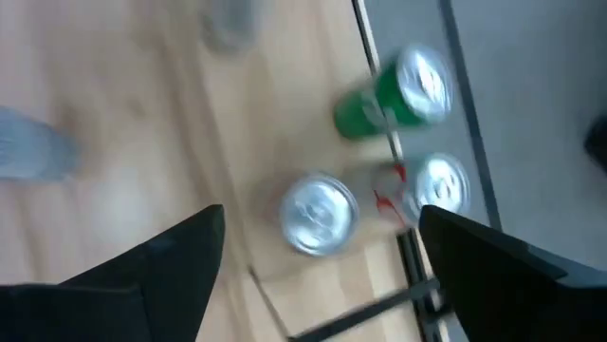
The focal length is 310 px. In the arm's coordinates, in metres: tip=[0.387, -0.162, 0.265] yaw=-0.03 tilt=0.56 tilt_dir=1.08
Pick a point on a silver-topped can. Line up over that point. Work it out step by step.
Silver-topped can: at (319, 207)
Going straight down, the gripper lands at: (255, 213)
Gap right in the image ≈ 0.029 m
Gap up in the image ≈ 0.005 m
Image right, in the arm's axes = (cos(yaw), sin(yaw)) = (cos(-0.03), sin(-0.03)) = (1.000, -0.030)
Image up, in the arm's axes = (-sin(yaw), cos(yaw)) = (0.030, 1.000)
Move = gap right · image right + gap up · image up = 0.029 · (1.000, -0.030) + 0.005 · (0.030, 1.000) = (0.029, 0.004) m
Target = tip + move = (0.387, -0.162) + (0.029, 0.004) = (0.416, -0.158) m
Distance to move = √(0.029² + 0.004²) = 0.029 m
Lined up before moving (within 0.02 m)? 0.029 ≥ 0.02, so no
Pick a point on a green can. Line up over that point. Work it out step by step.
Green can: at (408, 91)
Going straight down, the gripper lands at: (255, 213)
Gap right in the image ≈ 0.102 m
Gap up in the image ≈ 0.097 m
Image right, in the arm's axes = (cos(yaw), sin(yaw)) = (cos(-0.03), sin(-0.03)) = (1.000, -0.030)
Image up, in the arm's axes = (-sin(yaw), cos(yaw)) = (0.030, 1.000)
Move = gap right · image right + gap up · image up = 0.102 · (1.000, -0.030) + 0.097 · (0.030, 1.000) = (0.105, 0.094) m
Target = tip + move = (0.387, -0.162) + (0.105, 0.094) = (0.492, -0.068) m
Distance to move = √(0.105² + 0.094²) = 0.141 m
Lined up before moving (within 0.02 m)? 0.141 ≥ 0.02, so no
